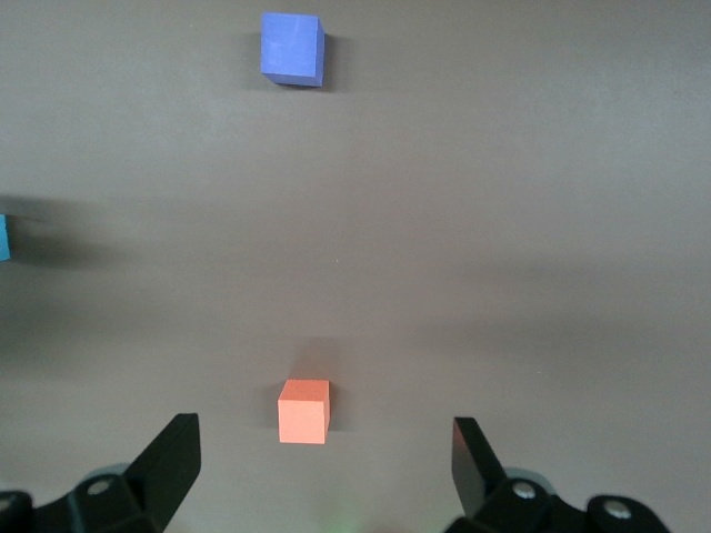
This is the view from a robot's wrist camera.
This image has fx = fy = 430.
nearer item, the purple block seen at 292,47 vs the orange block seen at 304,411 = the purple block
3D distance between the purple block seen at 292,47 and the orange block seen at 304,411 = 43.9 cm
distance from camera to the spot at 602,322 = 57.7 cm
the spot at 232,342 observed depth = 60.5 cm
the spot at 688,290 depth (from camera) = 56.2 cm
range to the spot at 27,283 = 59.6 cm
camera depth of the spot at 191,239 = 57.2 cm
